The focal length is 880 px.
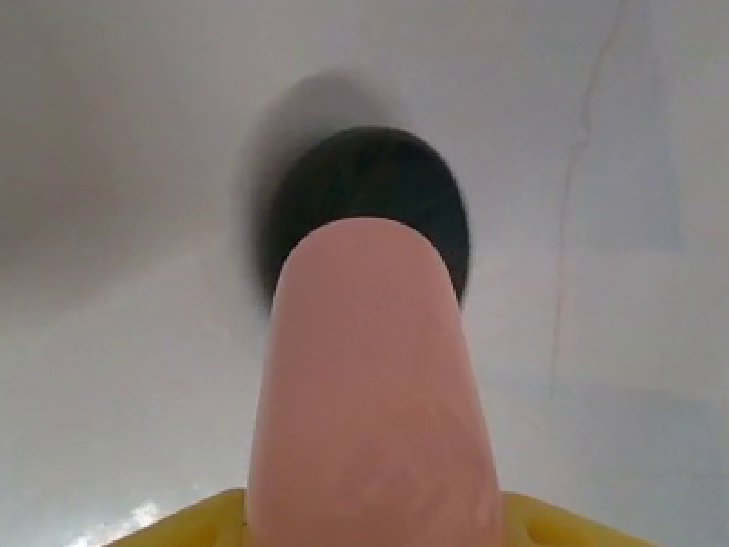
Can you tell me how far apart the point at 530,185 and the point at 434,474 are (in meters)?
0.179

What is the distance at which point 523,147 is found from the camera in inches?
9.25

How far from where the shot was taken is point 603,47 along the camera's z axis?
0.267 meters

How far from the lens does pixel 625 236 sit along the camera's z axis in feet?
0.931

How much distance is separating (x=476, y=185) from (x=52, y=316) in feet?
0.383

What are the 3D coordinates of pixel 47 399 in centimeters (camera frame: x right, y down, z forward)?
(-4.9, 1.9, 13.5)

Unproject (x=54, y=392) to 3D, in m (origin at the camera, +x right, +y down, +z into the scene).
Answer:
(-0.048, 0.018, 0.136)

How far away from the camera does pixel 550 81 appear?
24.3cm

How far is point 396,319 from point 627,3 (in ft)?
0.762

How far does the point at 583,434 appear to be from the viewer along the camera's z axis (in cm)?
26.7

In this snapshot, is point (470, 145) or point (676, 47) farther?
point (676, 47)

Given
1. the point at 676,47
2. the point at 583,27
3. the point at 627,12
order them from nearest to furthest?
the point at 583,27
the point at 627,12
the point at 676,47

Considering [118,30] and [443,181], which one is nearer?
[118,30]

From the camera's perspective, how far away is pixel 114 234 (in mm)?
142

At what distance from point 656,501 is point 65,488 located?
0.231 m

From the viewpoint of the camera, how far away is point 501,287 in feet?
0.753

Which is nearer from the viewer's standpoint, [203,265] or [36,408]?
[36,408]

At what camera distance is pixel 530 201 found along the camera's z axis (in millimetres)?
238

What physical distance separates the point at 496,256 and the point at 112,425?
0.116 metres

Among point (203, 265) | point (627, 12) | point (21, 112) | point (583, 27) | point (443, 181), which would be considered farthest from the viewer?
point (627, 12)

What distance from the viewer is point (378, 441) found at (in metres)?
0.068

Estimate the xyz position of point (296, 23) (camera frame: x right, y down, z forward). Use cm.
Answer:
(-1.3, -4.9, 17.0)

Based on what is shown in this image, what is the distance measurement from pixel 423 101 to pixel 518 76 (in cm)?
4.3
